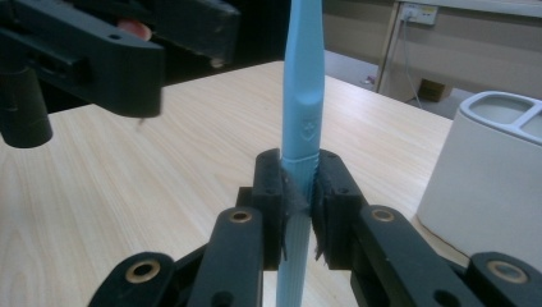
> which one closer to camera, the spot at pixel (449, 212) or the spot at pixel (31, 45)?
the spot at pixel (31, 45)
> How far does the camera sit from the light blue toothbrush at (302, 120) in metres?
0.079 m
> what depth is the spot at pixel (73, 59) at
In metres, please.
0.080 m
